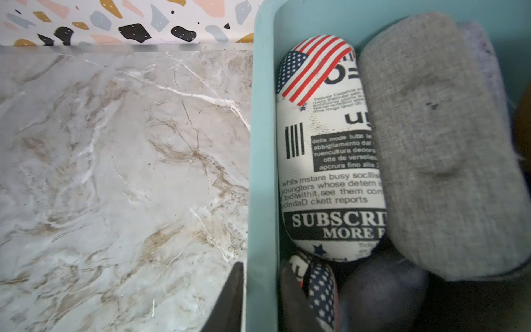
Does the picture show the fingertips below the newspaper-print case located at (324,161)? Yes.
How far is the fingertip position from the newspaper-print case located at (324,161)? 66 mm.
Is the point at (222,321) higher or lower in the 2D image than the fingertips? Lower.
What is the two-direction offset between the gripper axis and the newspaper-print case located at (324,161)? Right: 36 mm and up: 40 mm.
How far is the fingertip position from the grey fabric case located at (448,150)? 112 mm.
